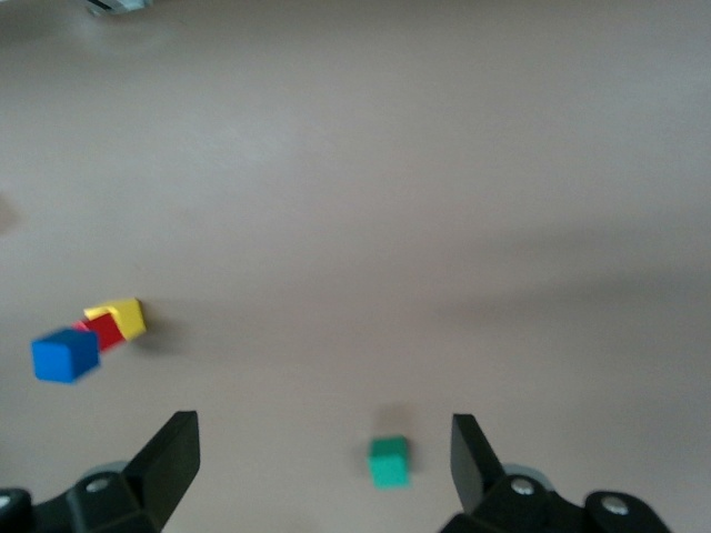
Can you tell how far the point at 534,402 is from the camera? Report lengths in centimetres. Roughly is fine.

60cm

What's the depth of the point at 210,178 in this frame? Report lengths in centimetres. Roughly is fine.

59cm

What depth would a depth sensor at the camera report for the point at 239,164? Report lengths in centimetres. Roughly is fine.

58cm

